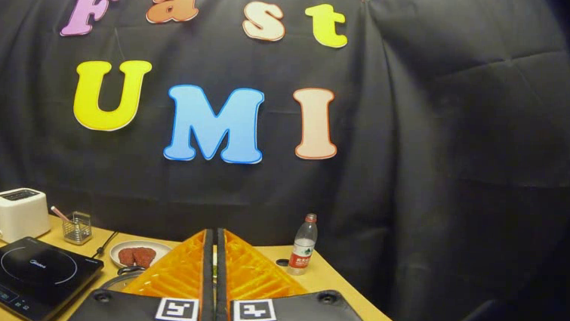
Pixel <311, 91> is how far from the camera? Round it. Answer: Close to 0.92 m.
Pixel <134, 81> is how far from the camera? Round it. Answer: Close to 0.73 m.
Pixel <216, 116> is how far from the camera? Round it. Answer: Close to 0.83 m.
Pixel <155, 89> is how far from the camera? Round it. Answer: Close to 0.76 m.
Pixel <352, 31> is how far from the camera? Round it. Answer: Close to 1.00 m.
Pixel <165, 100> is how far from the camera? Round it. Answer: Close to 0.77 m.
